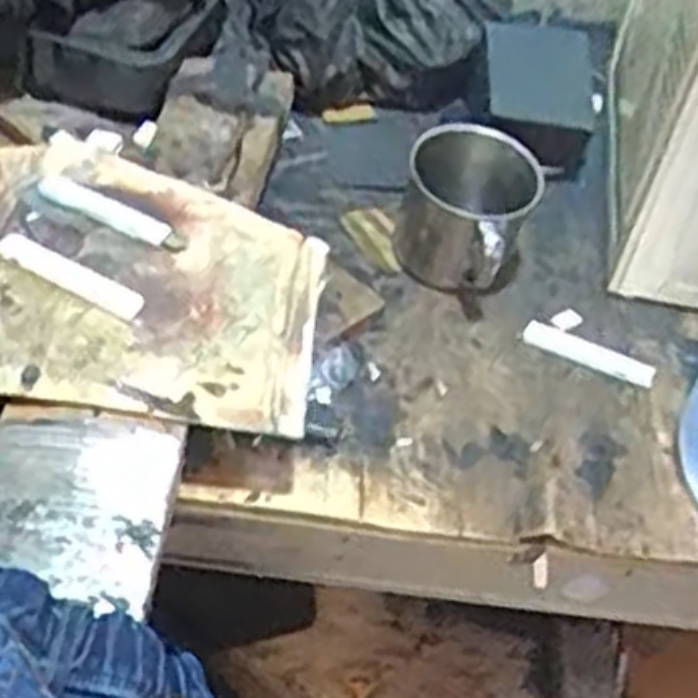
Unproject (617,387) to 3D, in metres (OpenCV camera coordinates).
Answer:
(0.166, 0.026, 0.722)

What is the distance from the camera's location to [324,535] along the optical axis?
657 millimetres

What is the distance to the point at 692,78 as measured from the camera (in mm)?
679

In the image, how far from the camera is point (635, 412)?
2.335ft

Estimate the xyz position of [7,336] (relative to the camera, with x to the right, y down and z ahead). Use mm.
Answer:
(-184, -7, 609)

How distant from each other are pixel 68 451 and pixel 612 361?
1.145ft

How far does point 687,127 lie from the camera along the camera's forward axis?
698 mm

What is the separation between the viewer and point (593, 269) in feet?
2.59

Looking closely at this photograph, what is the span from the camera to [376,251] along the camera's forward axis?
776 millimetres

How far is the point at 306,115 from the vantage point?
853mm

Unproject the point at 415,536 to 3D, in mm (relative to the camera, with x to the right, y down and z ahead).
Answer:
(37, 106, 636)

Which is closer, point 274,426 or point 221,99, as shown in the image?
point 274,426

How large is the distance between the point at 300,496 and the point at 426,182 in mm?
241

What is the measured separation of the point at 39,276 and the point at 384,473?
225mm

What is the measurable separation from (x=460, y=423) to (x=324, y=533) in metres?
0.11

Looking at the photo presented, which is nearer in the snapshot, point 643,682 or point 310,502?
point 310,502

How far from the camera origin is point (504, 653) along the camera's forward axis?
1.43 metres

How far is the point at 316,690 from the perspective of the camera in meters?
1.42

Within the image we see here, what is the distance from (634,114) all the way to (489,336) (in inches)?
8.44

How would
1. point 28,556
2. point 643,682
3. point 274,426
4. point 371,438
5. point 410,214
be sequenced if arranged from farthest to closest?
1. point 643,682
2. point 410,214
3. point 371,438
4. point 274,426
5. point 28,556

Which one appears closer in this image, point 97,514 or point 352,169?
point 97,514

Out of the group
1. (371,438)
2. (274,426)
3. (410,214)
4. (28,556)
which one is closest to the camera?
(28,556)

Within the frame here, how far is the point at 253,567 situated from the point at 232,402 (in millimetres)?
134
